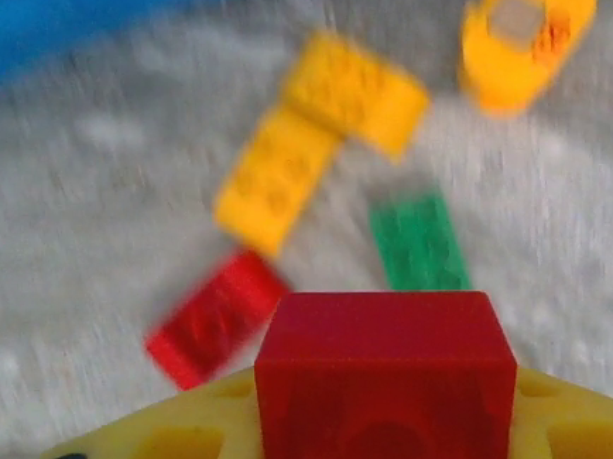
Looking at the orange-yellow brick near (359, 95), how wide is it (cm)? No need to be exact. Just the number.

3

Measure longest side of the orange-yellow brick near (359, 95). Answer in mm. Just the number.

57

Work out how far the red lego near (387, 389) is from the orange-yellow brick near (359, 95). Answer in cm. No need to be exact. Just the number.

18

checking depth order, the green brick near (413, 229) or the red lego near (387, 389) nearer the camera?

red lego

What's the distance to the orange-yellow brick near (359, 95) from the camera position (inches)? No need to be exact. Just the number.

9

